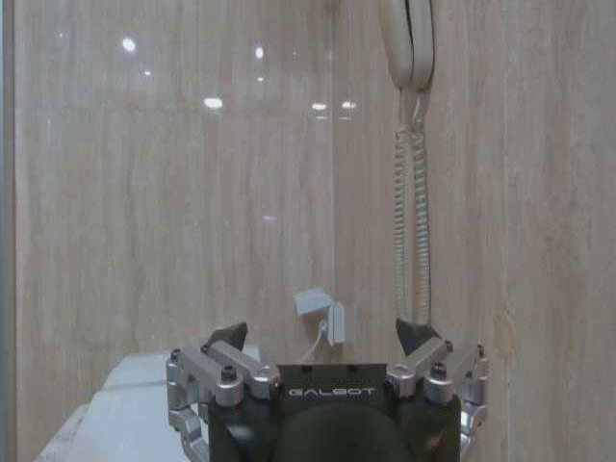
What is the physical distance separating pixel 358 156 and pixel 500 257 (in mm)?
499

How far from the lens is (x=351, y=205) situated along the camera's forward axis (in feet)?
2.646

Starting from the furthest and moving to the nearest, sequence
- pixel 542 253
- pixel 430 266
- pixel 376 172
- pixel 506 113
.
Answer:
pixel 376 172, pixel 430 266, pixel 506 113, pixel 542 253

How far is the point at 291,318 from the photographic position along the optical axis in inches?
38.87

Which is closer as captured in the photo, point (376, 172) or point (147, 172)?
point (376, 172)

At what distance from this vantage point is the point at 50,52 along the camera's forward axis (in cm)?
90.1

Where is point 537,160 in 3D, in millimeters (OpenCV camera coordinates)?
(166, -42, 225)

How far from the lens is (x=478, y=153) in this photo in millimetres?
303

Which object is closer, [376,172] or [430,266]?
[430,266]

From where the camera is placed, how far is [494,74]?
10.57 inches

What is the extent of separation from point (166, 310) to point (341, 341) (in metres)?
0.525

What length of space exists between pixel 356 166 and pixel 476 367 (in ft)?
2.051

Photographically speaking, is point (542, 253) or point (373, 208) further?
point (373, 208)

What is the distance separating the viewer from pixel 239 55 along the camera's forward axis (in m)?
0.968

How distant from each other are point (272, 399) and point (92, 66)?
1.085 meters

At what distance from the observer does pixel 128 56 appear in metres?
0.927

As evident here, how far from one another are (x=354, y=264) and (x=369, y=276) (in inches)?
4.38

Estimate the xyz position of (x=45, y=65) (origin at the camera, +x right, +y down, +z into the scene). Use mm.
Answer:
(-758, -369, 899)

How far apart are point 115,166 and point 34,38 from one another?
1.136ft

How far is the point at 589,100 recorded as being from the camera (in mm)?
181

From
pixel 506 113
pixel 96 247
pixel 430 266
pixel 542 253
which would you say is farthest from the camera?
pixel 96 247

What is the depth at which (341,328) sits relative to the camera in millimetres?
891

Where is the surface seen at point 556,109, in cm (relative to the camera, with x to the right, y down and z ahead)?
(16.2, -6.3, 20.3)
